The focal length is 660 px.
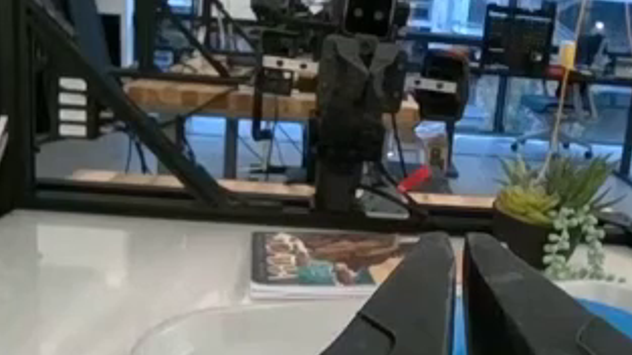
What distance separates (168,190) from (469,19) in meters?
4.095

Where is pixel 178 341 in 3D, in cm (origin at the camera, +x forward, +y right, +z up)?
(49.1, -9.6, -11.7)

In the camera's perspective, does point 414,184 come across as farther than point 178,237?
Yes

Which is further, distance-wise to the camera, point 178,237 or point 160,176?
point 160,176

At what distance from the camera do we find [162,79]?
6.035 ft

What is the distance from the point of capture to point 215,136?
2.570 metres

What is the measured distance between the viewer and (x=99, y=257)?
0.661m

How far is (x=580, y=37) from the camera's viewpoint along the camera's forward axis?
4381mm

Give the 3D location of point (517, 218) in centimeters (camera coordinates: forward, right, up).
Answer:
(66.4, 21.0, -4.3)

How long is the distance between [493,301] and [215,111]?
170.0 cm

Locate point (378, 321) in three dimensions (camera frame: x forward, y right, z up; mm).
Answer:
(74, 7, -16)

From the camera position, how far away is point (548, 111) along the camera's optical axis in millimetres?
4612

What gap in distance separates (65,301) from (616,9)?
477.3cm

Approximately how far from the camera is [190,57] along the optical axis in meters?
2.207

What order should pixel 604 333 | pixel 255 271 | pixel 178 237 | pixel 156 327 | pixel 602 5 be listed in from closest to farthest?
pixel 604 333, pixel 156 327, pixel 255 271, pixel 178 237, pixel 602 5

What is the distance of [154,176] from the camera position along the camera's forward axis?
88.7cm

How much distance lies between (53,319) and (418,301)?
51.5cm

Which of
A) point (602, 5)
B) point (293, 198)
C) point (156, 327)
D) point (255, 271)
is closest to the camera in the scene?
point (156, 327)

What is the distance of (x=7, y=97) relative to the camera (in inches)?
29.54

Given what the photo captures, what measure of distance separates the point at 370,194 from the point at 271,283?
0.799 feet

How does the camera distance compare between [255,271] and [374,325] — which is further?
[255,271]

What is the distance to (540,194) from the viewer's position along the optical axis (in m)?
0.681

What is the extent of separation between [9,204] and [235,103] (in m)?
0.989
